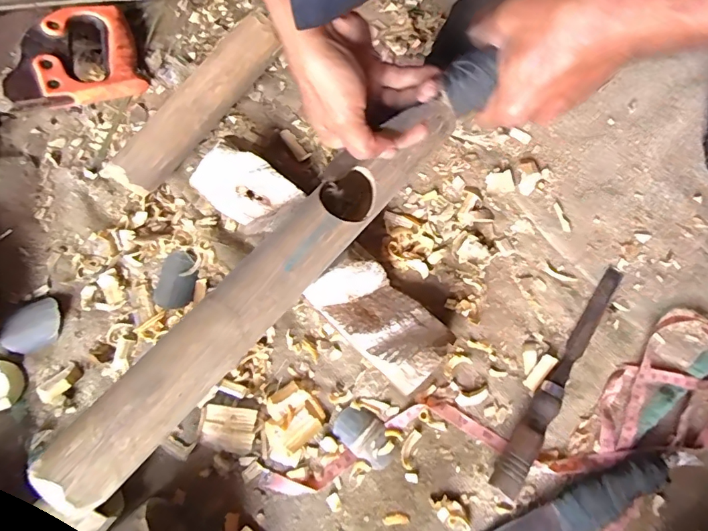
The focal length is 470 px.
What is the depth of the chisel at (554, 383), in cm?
43.2
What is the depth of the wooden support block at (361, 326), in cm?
46.0
